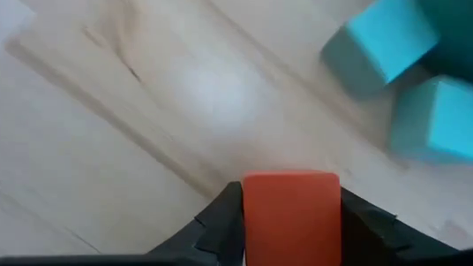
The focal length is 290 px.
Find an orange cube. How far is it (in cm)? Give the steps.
Location: (291, 197)
Endpoints: (246, 222), (341, 219)
Size in the image = √((341 − 246)² + (222 − 219)²) = 95 px
Physical size ≈ 2.9 cm
Distance = focal length × physical size / size in the image = 290 × 2.9 / 95 = 8.9 cm
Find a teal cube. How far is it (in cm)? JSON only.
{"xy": [446, 131], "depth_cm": 11.1}
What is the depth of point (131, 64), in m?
0.134
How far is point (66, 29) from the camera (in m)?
0.133
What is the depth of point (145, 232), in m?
0.132
